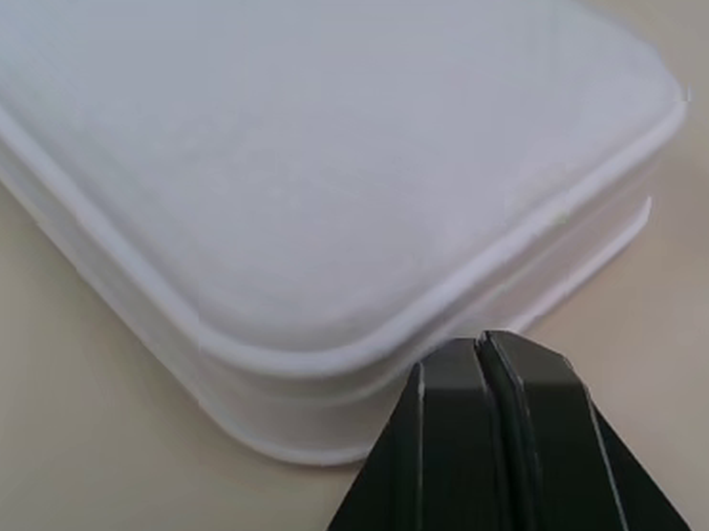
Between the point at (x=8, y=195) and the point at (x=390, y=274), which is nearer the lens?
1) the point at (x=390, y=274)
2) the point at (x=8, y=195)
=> 1
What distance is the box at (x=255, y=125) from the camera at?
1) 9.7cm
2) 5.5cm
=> 1
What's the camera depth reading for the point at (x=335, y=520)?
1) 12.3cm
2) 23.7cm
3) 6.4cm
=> 3
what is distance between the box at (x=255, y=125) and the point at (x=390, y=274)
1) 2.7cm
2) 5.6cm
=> 1
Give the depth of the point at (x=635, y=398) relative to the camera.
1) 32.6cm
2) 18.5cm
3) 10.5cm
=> 3
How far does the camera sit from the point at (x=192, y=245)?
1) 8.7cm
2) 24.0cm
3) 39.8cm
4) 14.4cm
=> 1
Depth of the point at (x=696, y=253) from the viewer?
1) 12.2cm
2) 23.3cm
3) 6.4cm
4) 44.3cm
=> 1
